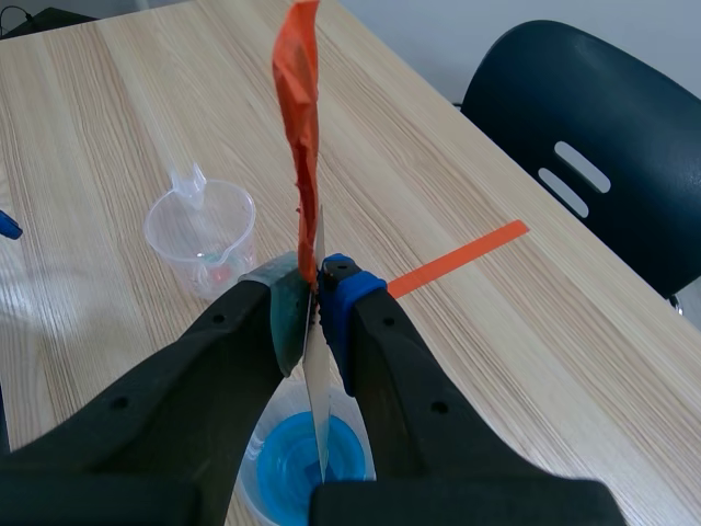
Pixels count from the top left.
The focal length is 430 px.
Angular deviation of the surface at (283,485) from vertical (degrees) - 78 degrees
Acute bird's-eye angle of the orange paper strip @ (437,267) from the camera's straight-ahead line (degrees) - 58 degrees
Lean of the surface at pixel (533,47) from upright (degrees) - 44 degrees
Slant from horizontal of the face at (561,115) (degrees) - 67 degrees
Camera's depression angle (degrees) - 58 degrees
